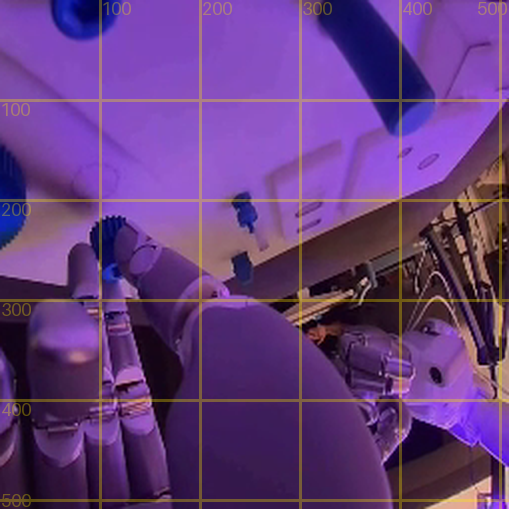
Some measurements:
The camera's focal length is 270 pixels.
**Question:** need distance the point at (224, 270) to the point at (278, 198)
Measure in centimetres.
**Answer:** Approximately 13.2 centimetres

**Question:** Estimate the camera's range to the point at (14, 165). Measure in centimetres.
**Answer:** Approximately 7.2 centimetres

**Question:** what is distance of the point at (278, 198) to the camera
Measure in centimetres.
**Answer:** Approximately 19.3 centimetres

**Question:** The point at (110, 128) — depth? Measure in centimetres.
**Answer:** Approximately 8.7 centimetres

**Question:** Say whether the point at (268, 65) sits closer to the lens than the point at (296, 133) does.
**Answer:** Yep

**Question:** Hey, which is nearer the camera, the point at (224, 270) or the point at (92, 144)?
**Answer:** The point at (92, 144)

